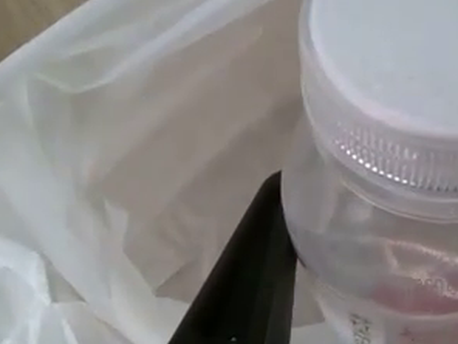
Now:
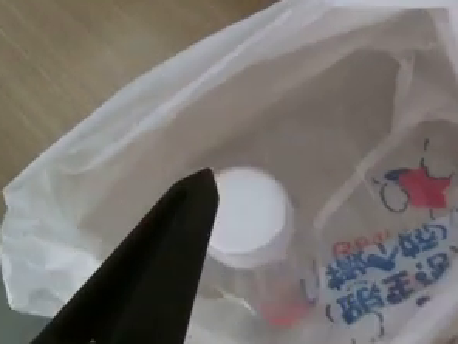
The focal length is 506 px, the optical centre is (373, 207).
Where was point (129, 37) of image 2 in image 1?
out of view
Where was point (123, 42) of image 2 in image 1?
out of view
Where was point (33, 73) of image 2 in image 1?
out of view
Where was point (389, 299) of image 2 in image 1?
out of view
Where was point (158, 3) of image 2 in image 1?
out of view
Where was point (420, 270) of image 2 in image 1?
out of view
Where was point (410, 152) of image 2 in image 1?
out of view
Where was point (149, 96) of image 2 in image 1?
out of view
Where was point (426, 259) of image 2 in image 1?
out of view
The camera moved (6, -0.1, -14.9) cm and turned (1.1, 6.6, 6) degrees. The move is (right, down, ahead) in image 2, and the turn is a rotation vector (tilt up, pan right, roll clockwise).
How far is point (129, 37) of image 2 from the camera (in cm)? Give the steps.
Match in image 1: out of view, so can't triangulate
Estimated depth ≈ 42.2 cm
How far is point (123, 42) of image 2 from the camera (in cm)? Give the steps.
Match in image 1: out of view, so can't triangulate
Estimated depth ≈ 42.0 cm
